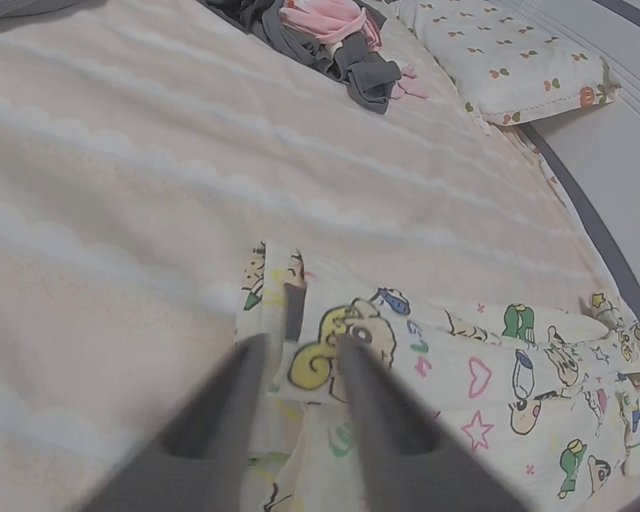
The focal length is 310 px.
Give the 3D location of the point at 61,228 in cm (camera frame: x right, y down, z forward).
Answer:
(-12.4, -0.7, 12.4)

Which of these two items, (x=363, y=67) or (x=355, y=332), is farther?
(x=363, y=67)

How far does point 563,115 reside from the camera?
63.6 cm

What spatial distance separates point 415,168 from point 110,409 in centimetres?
31.2

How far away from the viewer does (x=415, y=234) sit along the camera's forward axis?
24.7 centimetres

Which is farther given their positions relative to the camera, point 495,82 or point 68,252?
point 495,82

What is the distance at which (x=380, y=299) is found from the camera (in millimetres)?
154

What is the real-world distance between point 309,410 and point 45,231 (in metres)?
0.144

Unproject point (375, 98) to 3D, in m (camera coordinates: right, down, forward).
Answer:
(0.071, -0.189, 0.349)

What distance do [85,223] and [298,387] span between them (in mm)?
125

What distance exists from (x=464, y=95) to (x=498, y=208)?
0.348 metres

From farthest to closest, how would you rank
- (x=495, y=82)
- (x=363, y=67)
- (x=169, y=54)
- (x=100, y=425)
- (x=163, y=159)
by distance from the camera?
(x=495, y=82), (x=363, y=67), (x=169, y=54), (x=163, y=159), (x=100, y=425)

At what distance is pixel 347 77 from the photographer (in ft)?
1.099

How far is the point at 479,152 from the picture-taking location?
1.429 ft

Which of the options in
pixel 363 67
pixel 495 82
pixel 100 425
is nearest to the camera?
pixel 100 425

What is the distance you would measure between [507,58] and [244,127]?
0.683 m

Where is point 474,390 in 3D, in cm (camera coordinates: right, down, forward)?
(8.1, 7.4, 15.9)

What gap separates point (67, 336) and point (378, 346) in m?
0.132

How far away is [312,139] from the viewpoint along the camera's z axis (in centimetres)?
25.2

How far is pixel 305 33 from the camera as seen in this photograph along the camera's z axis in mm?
307

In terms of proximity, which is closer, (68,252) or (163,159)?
(68,252)

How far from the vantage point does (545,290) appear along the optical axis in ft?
1.025

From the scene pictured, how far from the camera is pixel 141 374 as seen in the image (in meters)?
0.123
